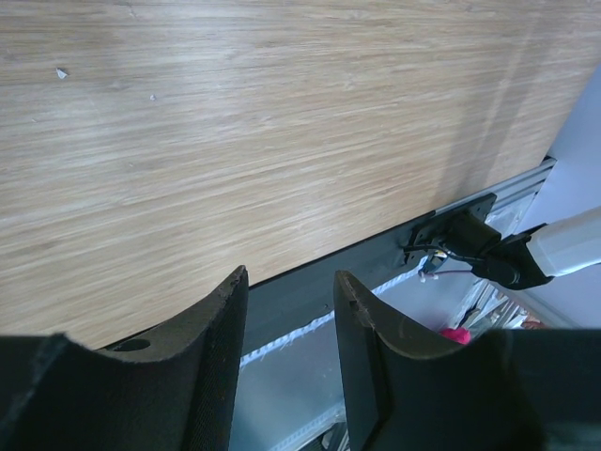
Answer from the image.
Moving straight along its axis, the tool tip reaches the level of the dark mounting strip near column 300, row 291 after 13 cm.
